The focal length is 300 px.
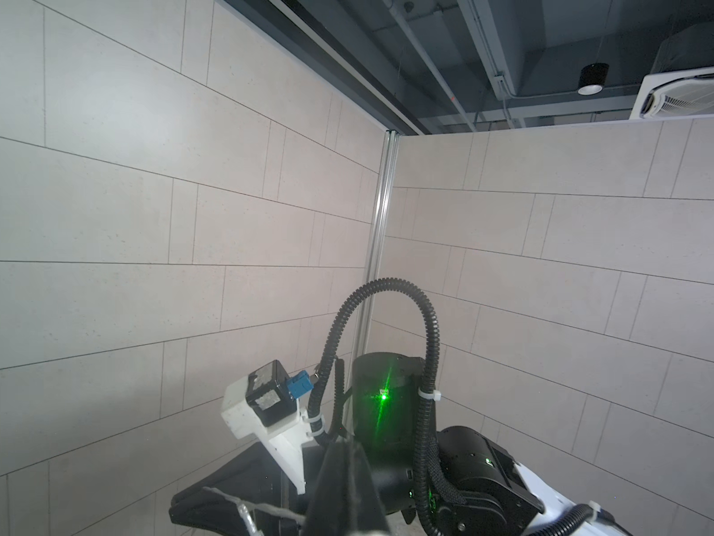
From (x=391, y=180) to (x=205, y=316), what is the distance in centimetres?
59.7

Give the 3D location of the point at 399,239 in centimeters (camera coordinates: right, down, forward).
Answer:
(12.0, -7.5, 87.4)

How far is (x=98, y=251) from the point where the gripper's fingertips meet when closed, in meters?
0.457

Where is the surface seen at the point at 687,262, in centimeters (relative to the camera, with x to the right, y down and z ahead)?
(58.2, -0.8, 55.2)

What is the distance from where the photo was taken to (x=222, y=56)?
470 millimetres

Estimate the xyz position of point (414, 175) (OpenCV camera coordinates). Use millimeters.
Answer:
(157, -237, 845)

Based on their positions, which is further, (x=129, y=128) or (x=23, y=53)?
(x=129, y=128)

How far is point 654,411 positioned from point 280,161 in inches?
32.81

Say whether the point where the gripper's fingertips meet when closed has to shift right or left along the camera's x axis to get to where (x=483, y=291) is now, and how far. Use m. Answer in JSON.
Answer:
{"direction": "right", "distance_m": 0.313}

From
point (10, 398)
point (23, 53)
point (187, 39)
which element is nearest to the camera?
point (23, 53)

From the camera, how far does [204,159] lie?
0.472m

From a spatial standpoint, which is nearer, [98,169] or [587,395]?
[98,169]

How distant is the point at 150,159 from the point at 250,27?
10.46 inches

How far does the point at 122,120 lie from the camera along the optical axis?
0.388 m

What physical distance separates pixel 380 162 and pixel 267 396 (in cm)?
71.4

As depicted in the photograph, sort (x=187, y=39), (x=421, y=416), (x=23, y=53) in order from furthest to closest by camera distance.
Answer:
(x=187, y=39), (x=23, y=53), (x=421, y=416)

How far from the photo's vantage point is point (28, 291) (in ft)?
1.123

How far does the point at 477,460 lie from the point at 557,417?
0.559 meters

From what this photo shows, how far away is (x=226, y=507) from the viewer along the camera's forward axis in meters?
0.227

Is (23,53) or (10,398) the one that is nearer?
(23,53)

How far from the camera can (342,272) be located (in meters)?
0.779

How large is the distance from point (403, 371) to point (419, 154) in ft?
2.340

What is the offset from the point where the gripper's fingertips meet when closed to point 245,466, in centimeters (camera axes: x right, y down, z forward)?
(-9.0, 10.1, 14.7)

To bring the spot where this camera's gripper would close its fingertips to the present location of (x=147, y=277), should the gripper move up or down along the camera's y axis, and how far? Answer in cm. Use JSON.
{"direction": "up", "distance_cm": 4.1}

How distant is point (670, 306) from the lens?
0.562 m

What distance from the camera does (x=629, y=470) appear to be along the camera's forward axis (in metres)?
0.587

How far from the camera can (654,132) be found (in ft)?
1.909
